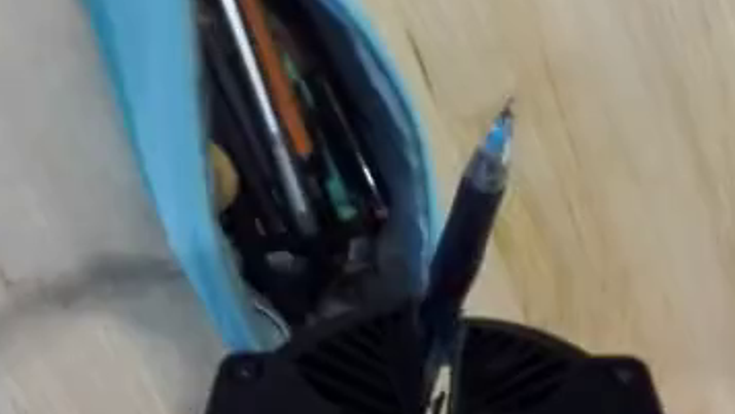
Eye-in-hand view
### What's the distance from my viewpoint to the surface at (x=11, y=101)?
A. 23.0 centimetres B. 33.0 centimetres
B

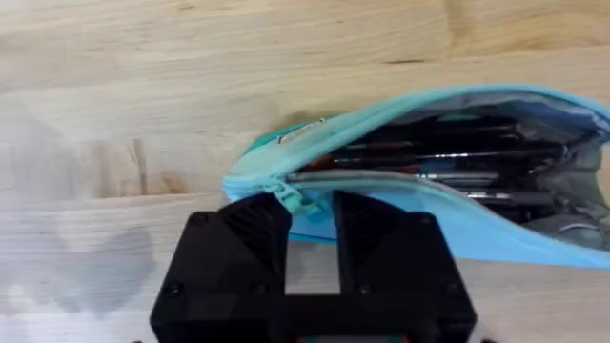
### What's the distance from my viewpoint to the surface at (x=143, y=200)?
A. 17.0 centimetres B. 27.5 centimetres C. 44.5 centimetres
B

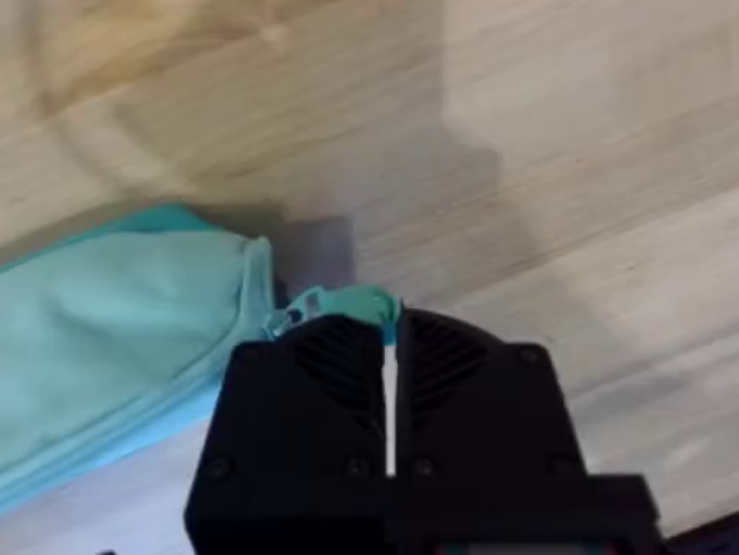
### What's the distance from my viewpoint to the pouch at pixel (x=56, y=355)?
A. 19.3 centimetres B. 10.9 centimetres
A

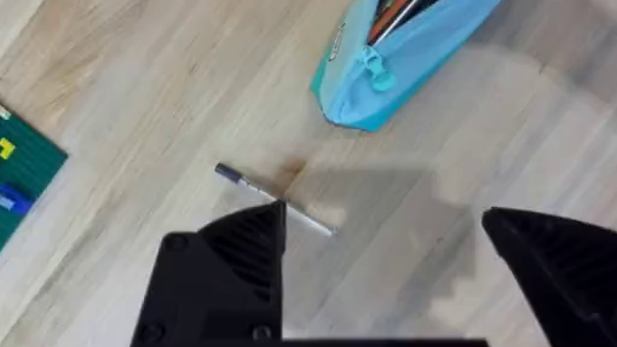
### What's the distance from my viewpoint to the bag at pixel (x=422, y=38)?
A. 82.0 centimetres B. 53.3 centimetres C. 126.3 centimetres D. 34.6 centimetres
D

